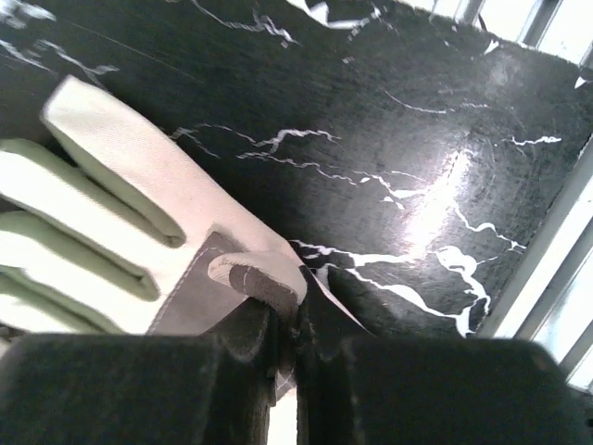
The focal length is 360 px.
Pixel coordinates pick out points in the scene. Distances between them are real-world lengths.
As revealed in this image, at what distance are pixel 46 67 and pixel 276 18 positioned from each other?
103 mm

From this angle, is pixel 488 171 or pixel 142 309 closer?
pixel 488 171

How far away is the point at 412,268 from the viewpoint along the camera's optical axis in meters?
0.175

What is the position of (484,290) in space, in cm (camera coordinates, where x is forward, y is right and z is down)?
(17.6, 9.1, 3.1)

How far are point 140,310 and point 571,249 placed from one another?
0.208m

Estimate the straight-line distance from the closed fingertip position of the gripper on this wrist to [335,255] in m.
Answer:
0.034

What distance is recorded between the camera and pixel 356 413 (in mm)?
29

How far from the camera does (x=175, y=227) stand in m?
0.166

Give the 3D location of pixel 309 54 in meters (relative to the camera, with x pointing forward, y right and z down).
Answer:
(0.148, 0.005, -0.070)

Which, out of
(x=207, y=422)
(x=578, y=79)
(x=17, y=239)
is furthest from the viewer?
(x=17, y=239)

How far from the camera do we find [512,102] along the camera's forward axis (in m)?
0.148

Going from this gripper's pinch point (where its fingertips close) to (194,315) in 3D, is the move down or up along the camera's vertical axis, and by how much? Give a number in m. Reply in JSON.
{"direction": "down", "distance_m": 0.025}

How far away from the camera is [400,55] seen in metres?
0.145

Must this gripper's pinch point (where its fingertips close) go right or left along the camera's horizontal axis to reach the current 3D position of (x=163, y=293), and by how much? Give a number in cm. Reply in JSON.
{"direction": "left", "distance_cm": 6.4}

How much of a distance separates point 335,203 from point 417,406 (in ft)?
0.461

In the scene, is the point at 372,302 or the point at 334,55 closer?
the point at 334,55

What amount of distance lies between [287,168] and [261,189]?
16mm

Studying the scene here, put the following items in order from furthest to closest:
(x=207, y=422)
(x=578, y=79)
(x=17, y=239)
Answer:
(x=17, y=239) → (x=578, y=79) → (x=207, y=422)

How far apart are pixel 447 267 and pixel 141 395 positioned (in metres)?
0.167

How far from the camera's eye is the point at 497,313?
18.0cm

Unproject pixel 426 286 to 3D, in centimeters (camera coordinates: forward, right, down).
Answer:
(17.8, 6.3, 3.0)

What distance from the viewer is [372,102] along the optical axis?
0.499 feet

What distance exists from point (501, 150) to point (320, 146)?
0.078 m

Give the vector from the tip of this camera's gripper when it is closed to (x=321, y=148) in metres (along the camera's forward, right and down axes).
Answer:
(0.011, 0.013, -0.054)

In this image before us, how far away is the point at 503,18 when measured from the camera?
15.1cm

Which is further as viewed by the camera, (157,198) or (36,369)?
(157,198)

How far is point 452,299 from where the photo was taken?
17.9cm
